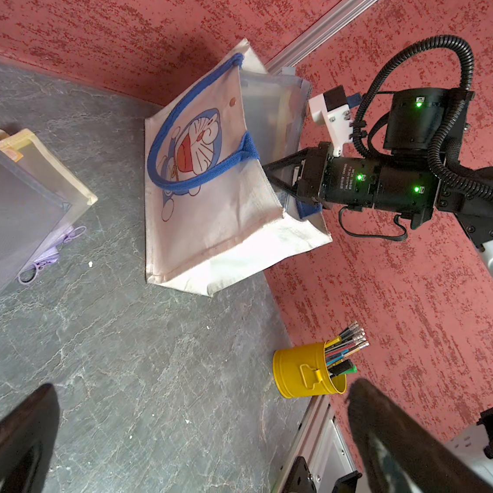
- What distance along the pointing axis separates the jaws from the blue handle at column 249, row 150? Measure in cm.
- 28.0 cm.
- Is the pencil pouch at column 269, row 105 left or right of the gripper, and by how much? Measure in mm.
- Right 102 mm.
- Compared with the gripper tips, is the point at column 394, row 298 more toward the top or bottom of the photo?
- Top.
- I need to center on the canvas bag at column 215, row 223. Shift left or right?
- Right.
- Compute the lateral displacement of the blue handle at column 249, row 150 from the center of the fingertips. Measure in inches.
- Right 2.1 in.
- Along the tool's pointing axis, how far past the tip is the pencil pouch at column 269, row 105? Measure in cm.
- 43.1 cm.
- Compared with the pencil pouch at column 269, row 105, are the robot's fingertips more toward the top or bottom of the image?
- Bottom.
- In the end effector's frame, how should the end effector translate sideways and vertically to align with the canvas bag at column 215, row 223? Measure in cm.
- Right 1.4 cm; down 8.2 cm.
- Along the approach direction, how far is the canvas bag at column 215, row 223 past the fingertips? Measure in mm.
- 289 mm.
